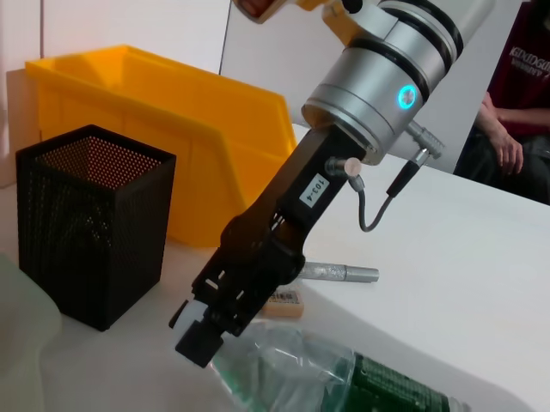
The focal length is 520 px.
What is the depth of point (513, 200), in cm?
74.2
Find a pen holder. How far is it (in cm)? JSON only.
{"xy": [94, 188], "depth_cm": 30.7}
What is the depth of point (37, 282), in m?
0.358
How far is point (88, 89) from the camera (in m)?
0.422
